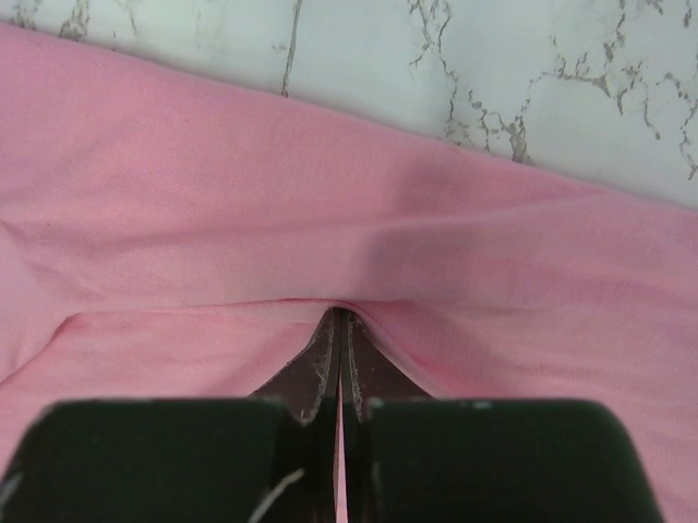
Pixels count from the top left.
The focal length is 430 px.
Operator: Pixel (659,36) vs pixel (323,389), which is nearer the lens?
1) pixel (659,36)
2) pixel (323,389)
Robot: 2)
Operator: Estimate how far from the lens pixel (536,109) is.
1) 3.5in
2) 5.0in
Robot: 2)
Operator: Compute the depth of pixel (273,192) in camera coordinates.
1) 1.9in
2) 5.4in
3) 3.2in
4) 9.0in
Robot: 2)
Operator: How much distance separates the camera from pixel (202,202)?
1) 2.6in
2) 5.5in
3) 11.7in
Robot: 2)
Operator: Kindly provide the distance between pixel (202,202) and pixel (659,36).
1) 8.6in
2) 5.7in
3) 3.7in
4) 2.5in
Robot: 2)
